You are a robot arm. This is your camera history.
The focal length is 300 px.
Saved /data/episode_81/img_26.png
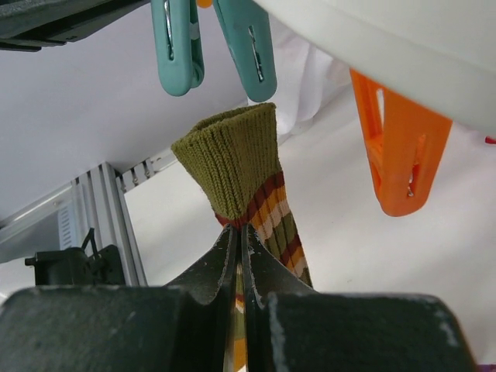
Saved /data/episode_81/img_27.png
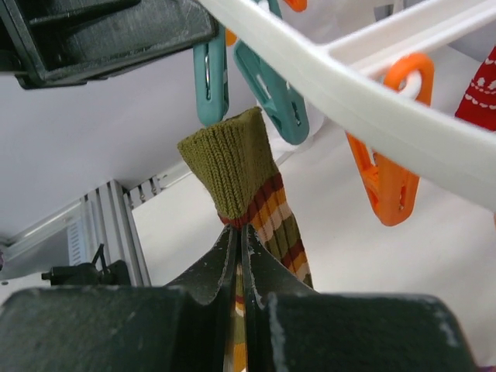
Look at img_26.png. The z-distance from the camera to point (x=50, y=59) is forty-seven centimetres.
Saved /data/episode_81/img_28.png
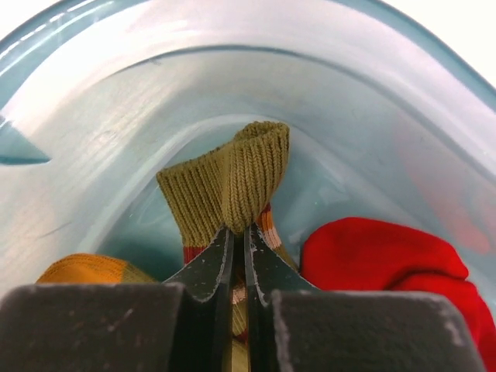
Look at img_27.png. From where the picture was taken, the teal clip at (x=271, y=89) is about seventeen centimetres away.
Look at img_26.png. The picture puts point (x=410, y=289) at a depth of thirty-seven centimetres.
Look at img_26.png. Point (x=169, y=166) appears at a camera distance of sixty centimetres.
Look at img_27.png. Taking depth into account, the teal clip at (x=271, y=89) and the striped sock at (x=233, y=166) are six centimetres apart.
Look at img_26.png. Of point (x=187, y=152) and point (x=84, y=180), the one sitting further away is point (x=84, y=180).
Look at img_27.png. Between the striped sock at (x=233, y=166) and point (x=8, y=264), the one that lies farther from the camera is point (x=8, y=264).
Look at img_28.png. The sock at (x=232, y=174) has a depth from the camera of twelve centimetres.
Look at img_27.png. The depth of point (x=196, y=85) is fifteen centimetres.
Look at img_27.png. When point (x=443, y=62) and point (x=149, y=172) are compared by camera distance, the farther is point (x=149, y=172).
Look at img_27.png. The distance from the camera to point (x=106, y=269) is fifty-four centimetres.
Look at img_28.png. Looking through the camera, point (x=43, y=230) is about fifteen centimetres away.
